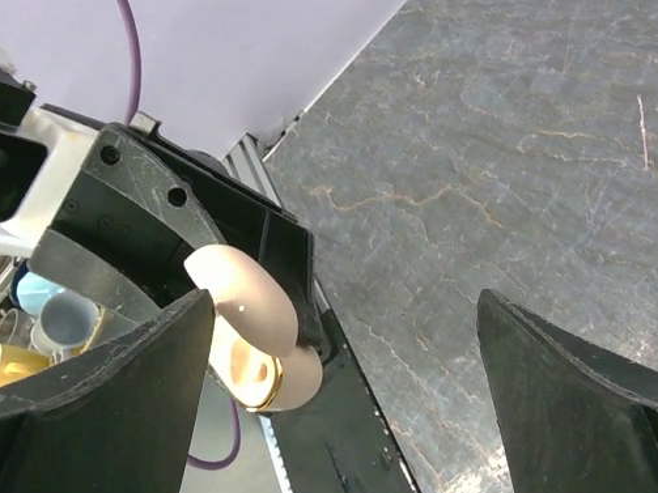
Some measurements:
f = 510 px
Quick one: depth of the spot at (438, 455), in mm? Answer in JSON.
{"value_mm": 401}

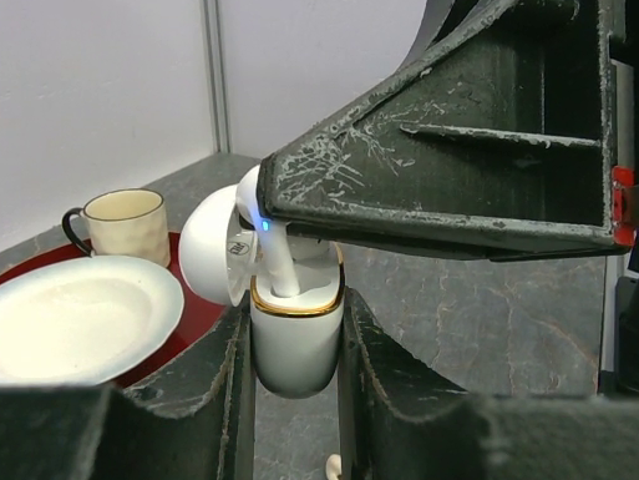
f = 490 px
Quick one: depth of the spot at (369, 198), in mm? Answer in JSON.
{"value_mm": 106}

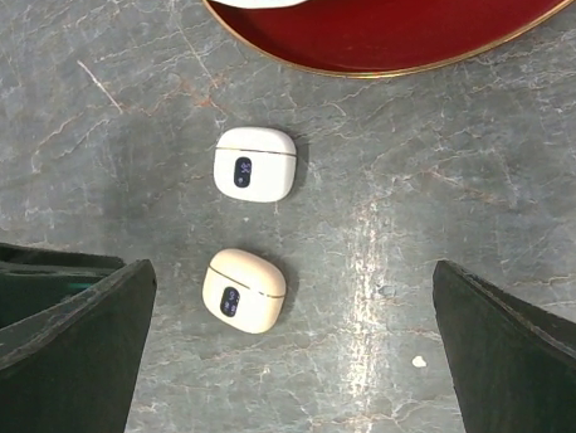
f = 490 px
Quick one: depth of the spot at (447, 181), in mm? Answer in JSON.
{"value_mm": 262}

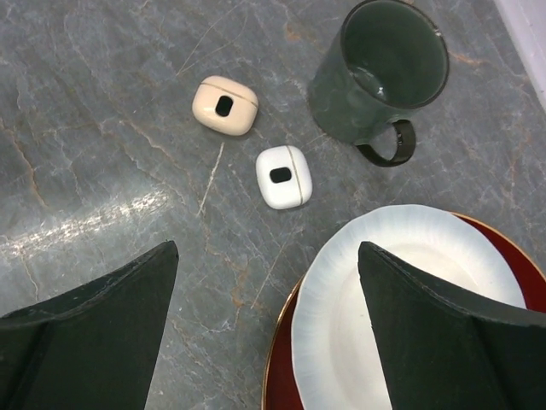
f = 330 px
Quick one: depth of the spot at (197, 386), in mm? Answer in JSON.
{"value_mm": 259}

